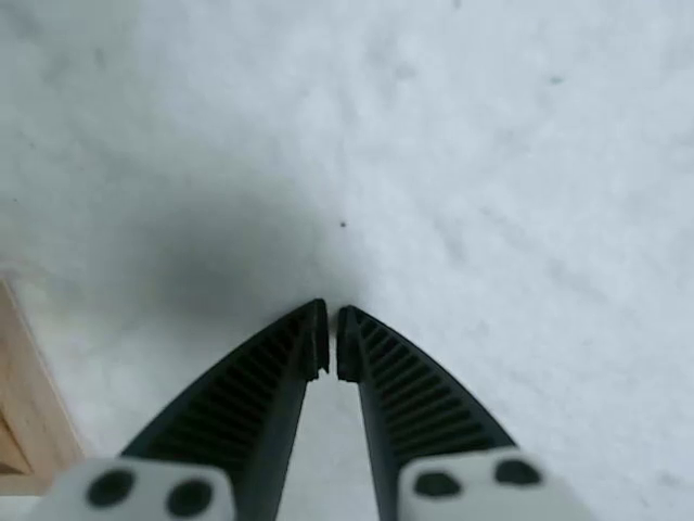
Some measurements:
In the real scene, pixel column 549, row 216 and pixel column 604, row 358 are separated by 4.4 centimetres, point to point.
By my estimate, pixel column 604, row 358 is 12.7 centimetres from the camera.
Looking through the camera, pixel column 399, row 166 is about 10.8 centimetres away.
The scene depth at pixel column 214, row 288 is 12.2 centimetres.
Pixel column 434, row 350 is at a depth of 12.8 centimetres.
The range from the camera to pixel column 75, row 204 is 11.4 centimetres.
